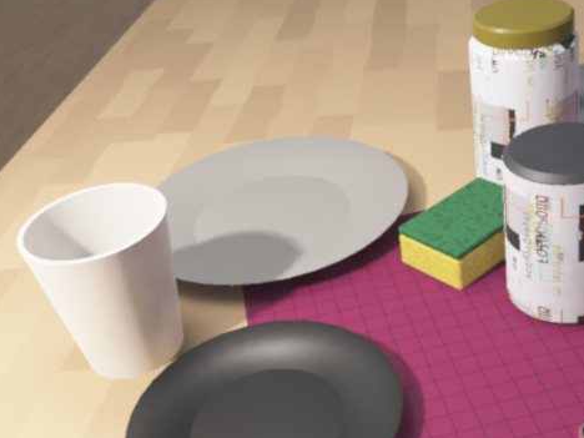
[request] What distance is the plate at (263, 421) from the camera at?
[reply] 49.4 centimeters.
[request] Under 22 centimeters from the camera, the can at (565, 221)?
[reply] No.
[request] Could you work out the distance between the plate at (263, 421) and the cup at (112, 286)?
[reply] 12.0 centimeters.
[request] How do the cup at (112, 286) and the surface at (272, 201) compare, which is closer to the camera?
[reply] The cup at (112, 286).
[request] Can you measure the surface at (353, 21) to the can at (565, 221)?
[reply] 65.5 centimeters.
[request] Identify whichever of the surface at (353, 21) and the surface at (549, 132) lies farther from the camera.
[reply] The surface at (353, 21).
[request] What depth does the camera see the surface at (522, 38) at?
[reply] 55.9 centimeters.
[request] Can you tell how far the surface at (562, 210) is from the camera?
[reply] 47.5 centimeters.
